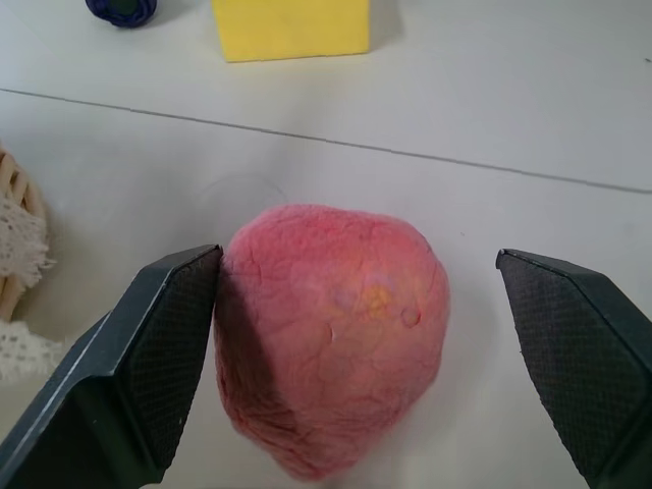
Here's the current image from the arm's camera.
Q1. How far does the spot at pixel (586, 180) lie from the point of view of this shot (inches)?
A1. Looks like 7.0 in.

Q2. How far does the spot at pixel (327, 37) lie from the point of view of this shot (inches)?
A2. Looks like 9.7 in.

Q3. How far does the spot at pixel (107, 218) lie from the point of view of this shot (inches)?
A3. Looks like 7.2 in.

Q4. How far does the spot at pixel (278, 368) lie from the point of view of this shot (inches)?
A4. Looks like 3.3 in.

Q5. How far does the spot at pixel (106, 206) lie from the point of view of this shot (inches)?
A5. Looks like 7.4 in.

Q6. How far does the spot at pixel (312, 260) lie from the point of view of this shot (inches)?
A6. Looks like 3.5 in.

